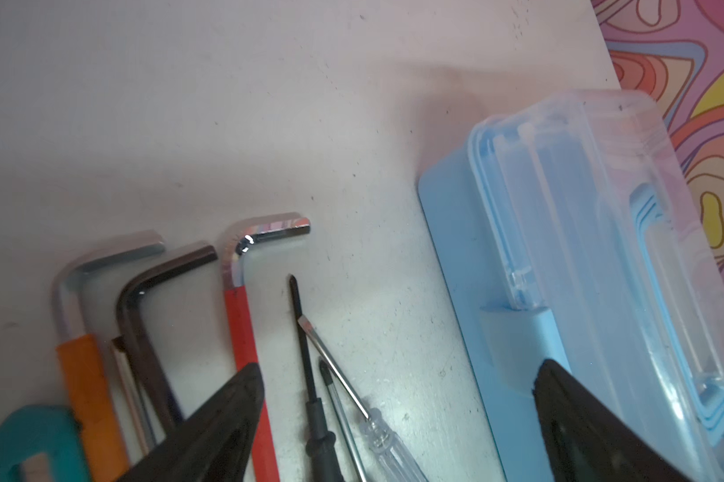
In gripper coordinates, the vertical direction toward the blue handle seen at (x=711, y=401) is down.
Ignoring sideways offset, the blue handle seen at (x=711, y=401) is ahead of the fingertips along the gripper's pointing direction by 3.5 centimetres.
